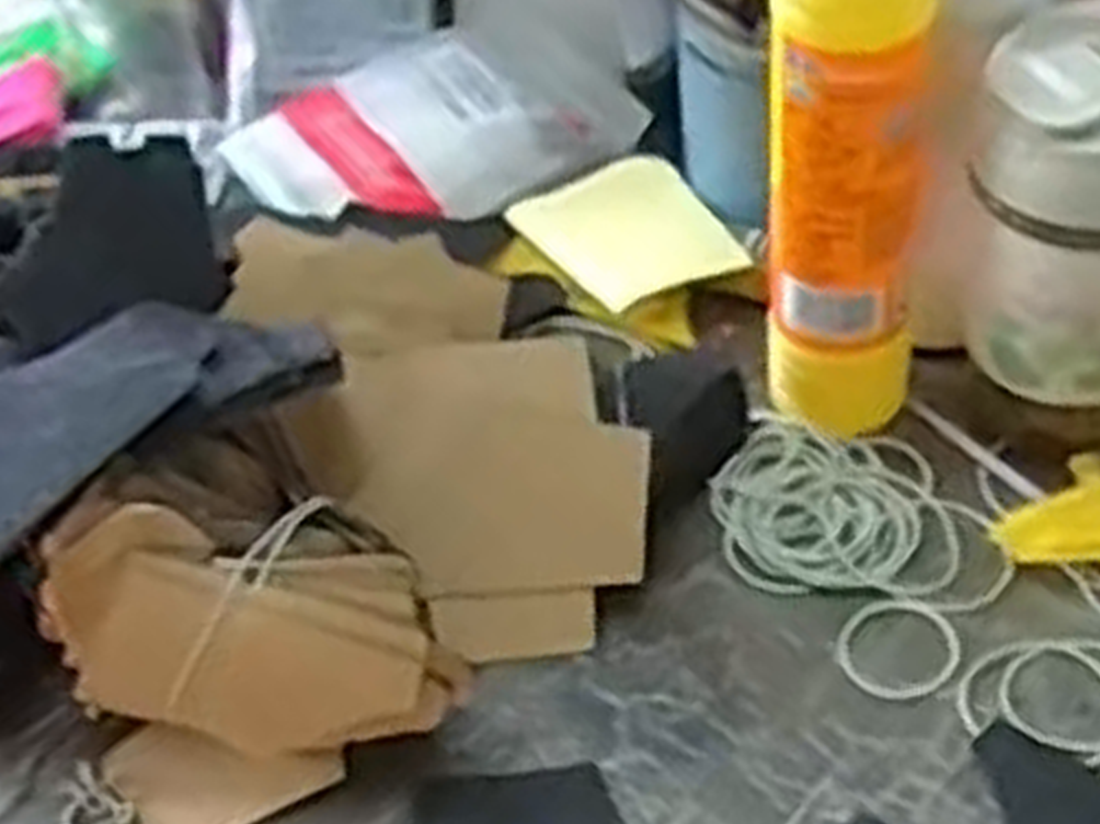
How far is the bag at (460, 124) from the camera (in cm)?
77.7
